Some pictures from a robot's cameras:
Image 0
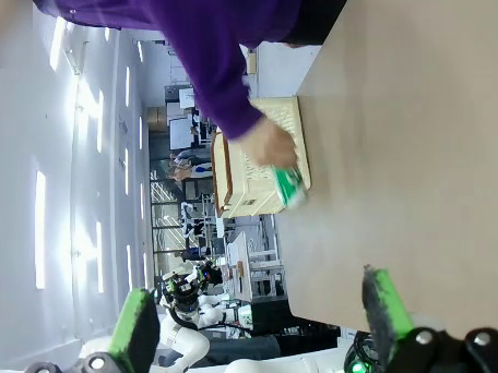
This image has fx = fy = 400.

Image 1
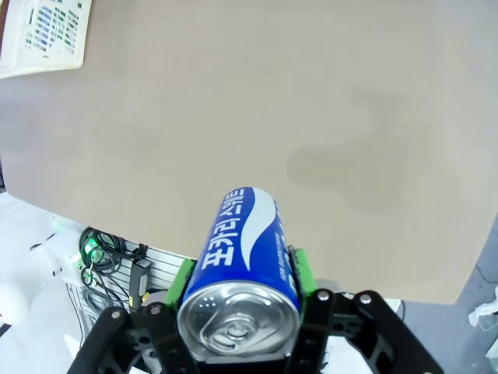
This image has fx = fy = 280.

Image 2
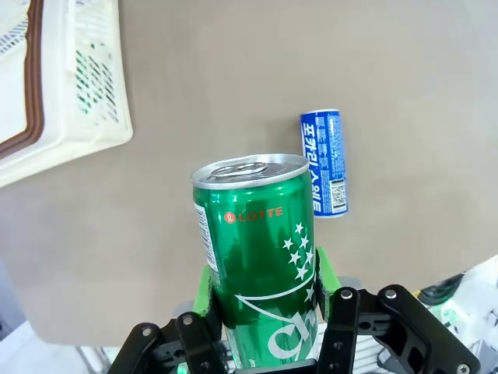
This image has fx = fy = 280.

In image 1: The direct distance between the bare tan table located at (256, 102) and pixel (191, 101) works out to 10 centimeters.
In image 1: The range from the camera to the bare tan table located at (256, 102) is 39 centimeters.
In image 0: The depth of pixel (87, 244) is 454 centimeters.
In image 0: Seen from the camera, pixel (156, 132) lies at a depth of 538 centimeters.
